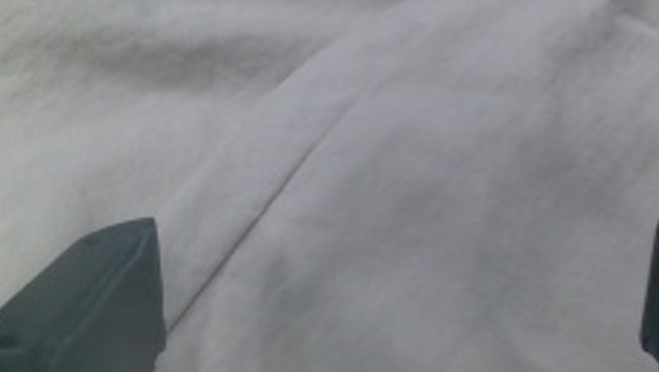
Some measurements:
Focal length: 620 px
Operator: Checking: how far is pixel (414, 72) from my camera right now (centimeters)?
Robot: 17.0 centimeters
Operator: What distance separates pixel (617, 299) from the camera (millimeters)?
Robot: 144 millimeters
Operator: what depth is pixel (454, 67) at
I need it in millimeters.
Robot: 171 millimeters
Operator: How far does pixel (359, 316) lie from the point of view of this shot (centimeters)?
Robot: 13.8 centimeters
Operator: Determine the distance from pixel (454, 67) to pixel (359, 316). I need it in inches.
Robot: 3.0 inches
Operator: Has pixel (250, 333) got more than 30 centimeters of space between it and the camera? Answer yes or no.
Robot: No
